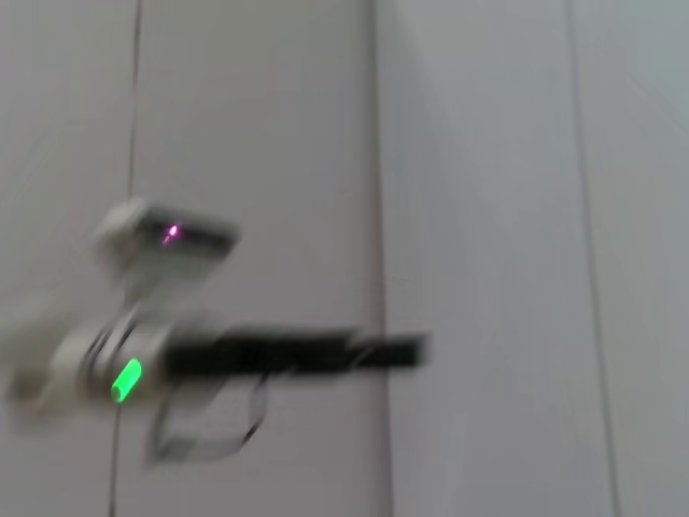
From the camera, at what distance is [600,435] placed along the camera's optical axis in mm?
559

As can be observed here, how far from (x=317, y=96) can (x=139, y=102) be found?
249 millimetres

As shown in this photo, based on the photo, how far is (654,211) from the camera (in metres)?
0.520

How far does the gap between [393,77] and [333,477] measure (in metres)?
0.564

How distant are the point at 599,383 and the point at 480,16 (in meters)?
0.427

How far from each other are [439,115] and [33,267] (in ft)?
1.734

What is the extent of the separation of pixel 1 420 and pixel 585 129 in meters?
0.705

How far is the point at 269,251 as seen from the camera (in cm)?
89.7

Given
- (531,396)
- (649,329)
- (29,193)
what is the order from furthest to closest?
(29,193) > (531,396) > (649,329)

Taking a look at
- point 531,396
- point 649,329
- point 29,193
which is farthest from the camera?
point 29,193

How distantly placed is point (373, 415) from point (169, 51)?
1.888 feet

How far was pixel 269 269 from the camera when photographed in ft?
2.930

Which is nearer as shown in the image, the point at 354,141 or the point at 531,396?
the point at 531,396

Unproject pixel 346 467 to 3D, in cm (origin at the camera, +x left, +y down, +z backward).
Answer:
(0.8, 28.5, -90.0)

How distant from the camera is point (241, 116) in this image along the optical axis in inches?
35.84

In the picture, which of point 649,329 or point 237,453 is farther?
point 237,453

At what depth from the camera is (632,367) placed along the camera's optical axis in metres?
0.531

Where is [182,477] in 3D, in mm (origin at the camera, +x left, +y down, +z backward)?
(212, 272, -822)

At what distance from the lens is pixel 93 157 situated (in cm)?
83.7

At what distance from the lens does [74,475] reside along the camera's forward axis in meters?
0.778

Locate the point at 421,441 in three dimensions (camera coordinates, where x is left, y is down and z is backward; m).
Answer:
(-0.088, 0.227, -0.824)

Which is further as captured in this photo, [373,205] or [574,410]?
[373,205]

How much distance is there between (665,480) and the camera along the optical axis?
500 mm
